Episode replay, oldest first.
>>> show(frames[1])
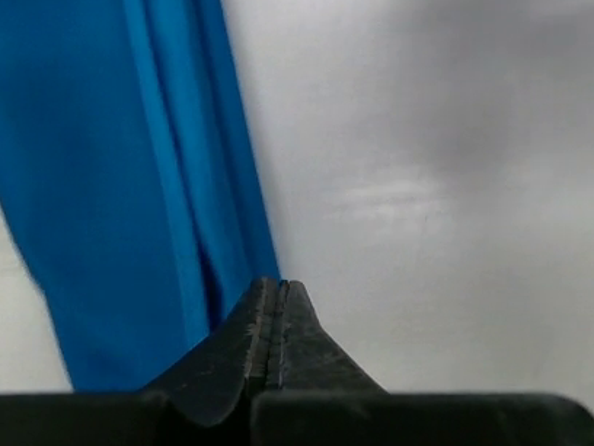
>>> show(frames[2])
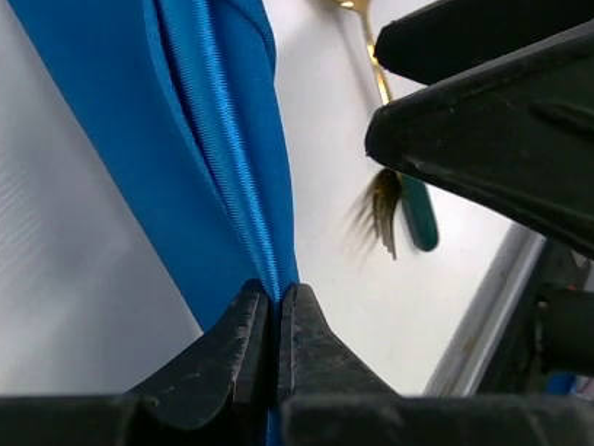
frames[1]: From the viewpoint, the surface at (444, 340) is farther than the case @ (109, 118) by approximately 0.051 m.
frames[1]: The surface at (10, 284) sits 0.212 m from the camera.
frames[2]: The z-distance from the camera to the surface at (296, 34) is 0.266 m.
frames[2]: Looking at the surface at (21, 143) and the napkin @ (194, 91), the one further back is the surface at (21, 143).
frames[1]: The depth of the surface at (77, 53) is 0.182 m.
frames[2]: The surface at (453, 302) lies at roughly 0.359 m from the camera.
